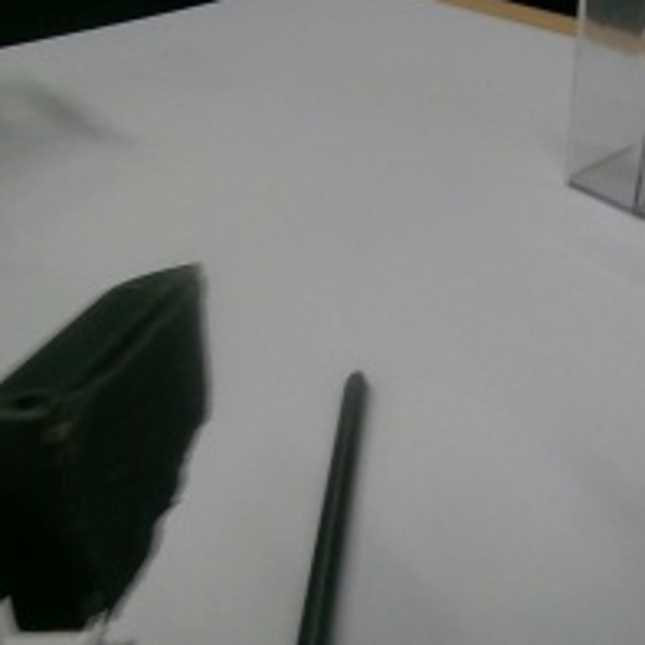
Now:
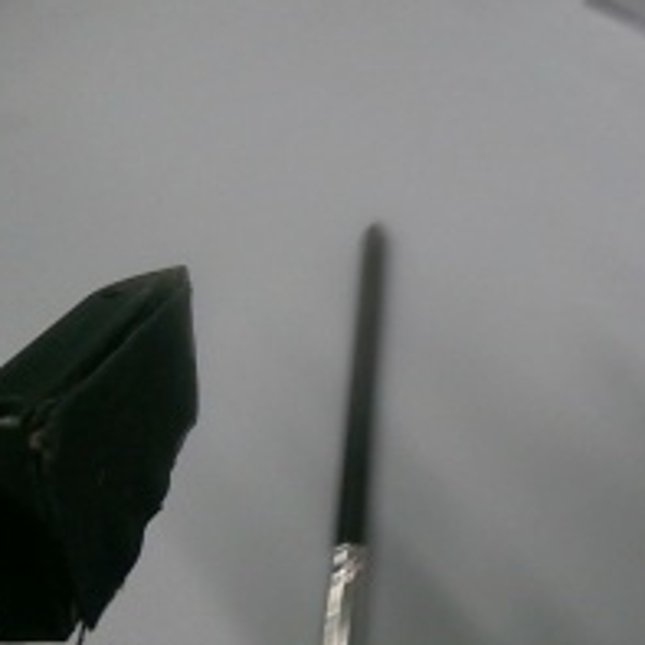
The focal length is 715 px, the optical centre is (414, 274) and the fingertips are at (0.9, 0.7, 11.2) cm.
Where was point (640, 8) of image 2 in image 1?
[615, 193]
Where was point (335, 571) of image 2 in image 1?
out of view
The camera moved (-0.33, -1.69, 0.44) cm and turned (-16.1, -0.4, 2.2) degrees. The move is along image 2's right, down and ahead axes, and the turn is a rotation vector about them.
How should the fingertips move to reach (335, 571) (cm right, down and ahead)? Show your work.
In image 1: out of view, so can't triangulate
Depth ≈ 16.7 cm
Right of the camera = (x - centre x) * depth / focal length = (335 - 414) * 16.7 / 715 = -1.8 cm
Down from the camera = (y - centre y) * depth / focal length = (571 - 274) * 16.7 / 715 = 6.9 cm
From the fingertips = (right, down, depth) - fingertips = (-1.8, 6.9, 16.7) - (0.9, 0.7, 11.2) = (-2.7, 6.2, 5.5) cm
Would closing now pinch that exact spot? no
